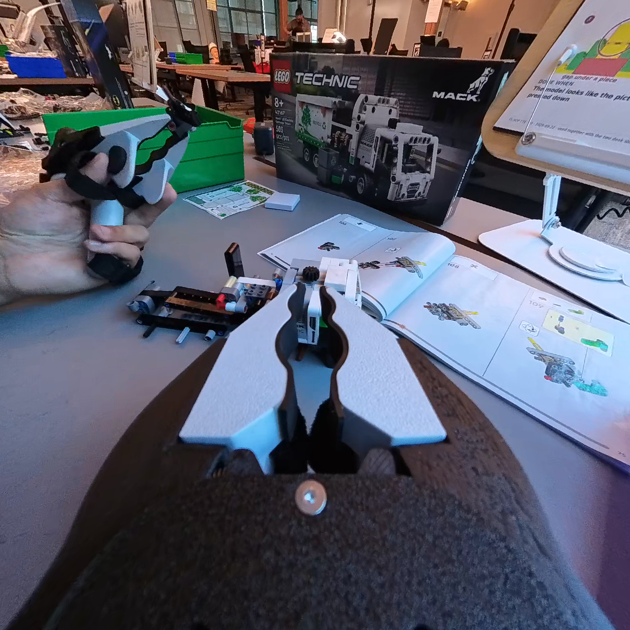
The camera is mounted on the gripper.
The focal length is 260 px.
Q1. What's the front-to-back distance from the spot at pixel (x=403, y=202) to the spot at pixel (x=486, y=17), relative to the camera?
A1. 4.134 m

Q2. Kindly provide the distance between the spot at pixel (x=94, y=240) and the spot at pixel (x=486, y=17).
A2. 7.383 m

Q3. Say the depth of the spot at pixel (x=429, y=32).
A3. 4.930 m

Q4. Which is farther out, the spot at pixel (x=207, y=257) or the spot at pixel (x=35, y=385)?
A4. The spot at pixel (x=207, y=257)

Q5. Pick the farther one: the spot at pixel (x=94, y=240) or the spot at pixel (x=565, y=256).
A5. The spot at pixel (x=565, y=256)

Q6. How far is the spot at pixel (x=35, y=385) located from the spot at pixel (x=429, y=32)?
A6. 7.499 m

